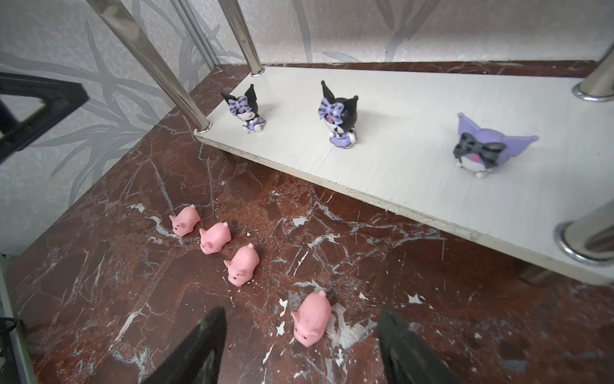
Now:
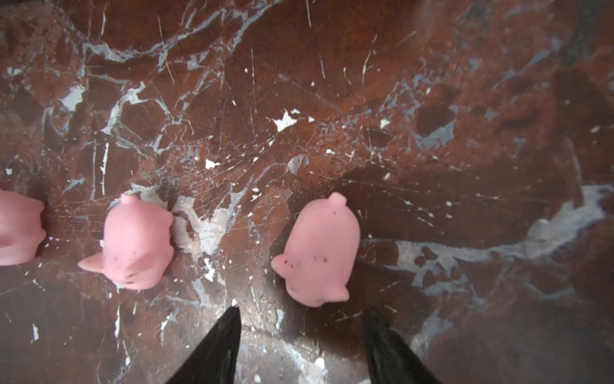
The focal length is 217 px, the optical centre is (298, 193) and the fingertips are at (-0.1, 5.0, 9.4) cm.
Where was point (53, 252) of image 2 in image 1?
[250, 288]
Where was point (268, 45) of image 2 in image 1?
[415, 256]
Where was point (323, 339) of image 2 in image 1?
out of view
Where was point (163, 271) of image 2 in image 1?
[316, 341]
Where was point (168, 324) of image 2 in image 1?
[300, 376]
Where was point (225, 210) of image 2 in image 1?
[362, 327]
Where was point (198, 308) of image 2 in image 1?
[323, 378]
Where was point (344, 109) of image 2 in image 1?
[453, 313]
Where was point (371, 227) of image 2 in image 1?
out of view
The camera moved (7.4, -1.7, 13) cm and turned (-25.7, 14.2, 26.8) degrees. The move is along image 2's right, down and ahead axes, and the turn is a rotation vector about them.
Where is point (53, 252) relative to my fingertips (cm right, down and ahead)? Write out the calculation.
Same point in image 1: (250, 288)
Lens distortion: small
With the camera's turn undone = (250, 288) rotated by (25.7, -14.2, -26.8) degrees = (225, 213)
Disparity in x = 225 − 53 = 172 px
Pixels from centre = 225 − 298 = -73 px
Depth = (focal length × move right − pixels from centre × move ahead) / disparity = (217 × 7.4 − (-73) × 13) / 172 = (1605.8 − (-949)) / 172 = 2554.8 / 172 = 14.9 cm
Right of the camera ≈ -16.9 cm
Down from the camera ≈ 3.8 cm
Offset = (right, down, depth) − fingertips = (-16.9, 3.8, 14.9) − (-0.1, 5.0, 9.4) = (-16.8, -1.2, 5.5) cm
Would closing now pinch that exact spot? no
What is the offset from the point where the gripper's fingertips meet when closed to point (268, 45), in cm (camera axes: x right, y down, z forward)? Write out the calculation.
Same point in image 1: (415, 256)
Lens distortion: small
With the camera's turn undone = (415, 256) rotated by (25.7, -14.2, -26.8) degrees = (348, 115)
Disparity in x = 348 − 268 = 80 px
Pixels from centre = 348 − 298 = 50 px
Depth = (focal length × move right − pixels from centre × move ahead) / disparity = (217 × 7.4 − 50 × 13) / 80 = (1605.8 − 650) / 80 = 955.8 / 80 = 11.9 cm
Right of the camera ≈ -1.7 cm
Down from the camera ≈ -7.6 cm
Offset = (right, down, depth) − fingertips = (-1.7, -7.6, 11.9) − (-0.1, 5.0, 9.4) = (-1.6, -12.6, 2.5) cm
Would closing now pinch that exact spot? no
